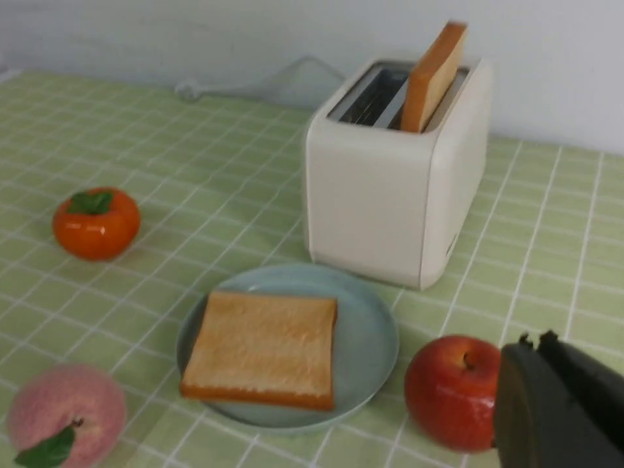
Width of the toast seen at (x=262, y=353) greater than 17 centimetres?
no
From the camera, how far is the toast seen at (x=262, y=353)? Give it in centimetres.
46.4 centimetres
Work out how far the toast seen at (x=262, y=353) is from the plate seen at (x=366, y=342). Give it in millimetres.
95 millimetres
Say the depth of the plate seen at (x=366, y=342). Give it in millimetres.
504 millimetres
